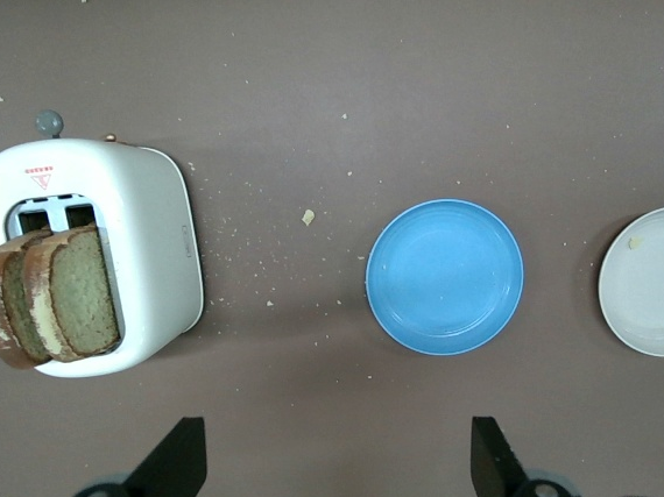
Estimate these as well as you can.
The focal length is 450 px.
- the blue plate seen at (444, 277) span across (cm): 19.8
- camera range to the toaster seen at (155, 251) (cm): 44.0
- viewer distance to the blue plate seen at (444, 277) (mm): 580
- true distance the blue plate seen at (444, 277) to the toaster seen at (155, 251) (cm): 33.8
